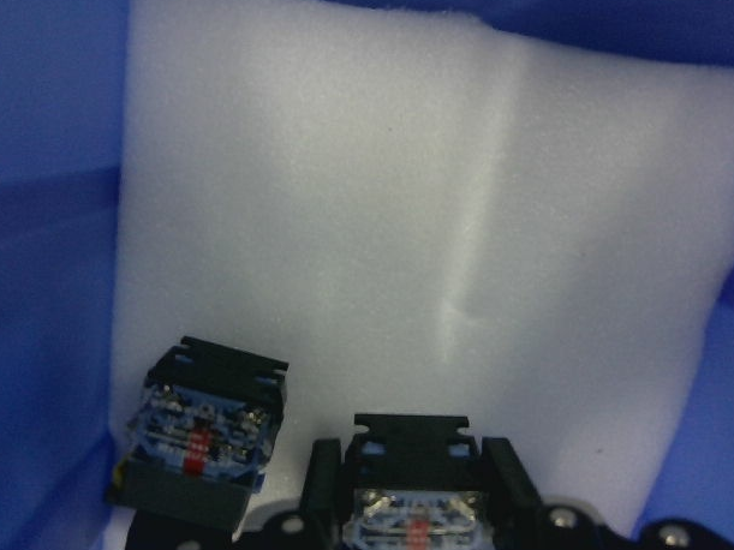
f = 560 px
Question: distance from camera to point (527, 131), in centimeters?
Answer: 15.3

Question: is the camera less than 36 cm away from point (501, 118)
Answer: yes

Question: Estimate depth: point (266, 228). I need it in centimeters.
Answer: 16.1

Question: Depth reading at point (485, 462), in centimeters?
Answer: 14.5

